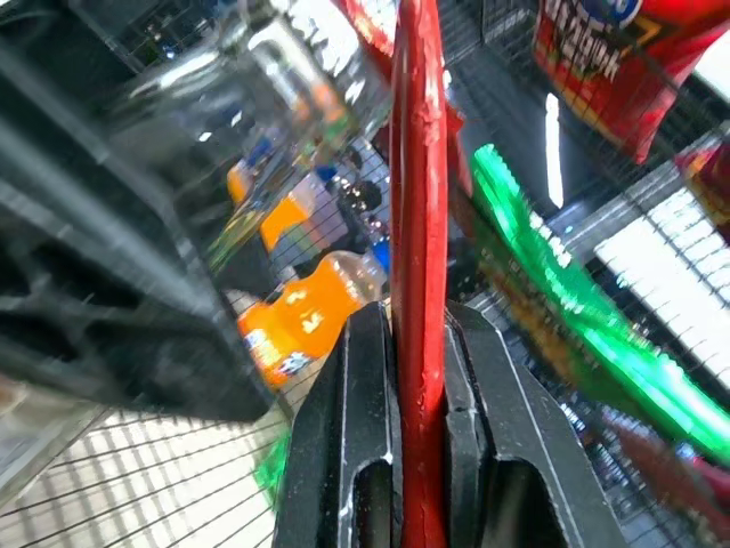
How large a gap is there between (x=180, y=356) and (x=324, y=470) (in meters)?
0.029

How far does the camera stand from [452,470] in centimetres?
5.8

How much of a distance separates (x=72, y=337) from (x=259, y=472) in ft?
0.957

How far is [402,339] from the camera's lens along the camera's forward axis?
6.2cm

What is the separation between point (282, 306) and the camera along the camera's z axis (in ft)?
1.072

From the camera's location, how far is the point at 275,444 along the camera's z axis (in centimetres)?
35.4

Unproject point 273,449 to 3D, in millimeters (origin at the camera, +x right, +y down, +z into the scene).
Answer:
(-67, 136, 348)

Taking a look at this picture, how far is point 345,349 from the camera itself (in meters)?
0.074

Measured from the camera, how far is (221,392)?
0.077 metres

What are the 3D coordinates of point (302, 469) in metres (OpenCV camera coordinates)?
(-0.008, 0.026, 0.060)

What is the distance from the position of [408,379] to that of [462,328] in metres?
0.020

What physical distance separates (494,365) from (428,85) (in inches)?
1.68

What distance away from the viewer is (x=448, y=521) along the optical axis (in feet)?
0.199

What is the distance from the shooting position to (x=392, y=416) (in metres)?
0.064

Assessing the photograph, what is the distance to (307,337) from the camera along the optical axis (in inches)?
12.68

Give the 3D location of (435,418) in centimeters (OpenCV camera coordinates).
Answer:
(1.0, 2.0, 6.2)
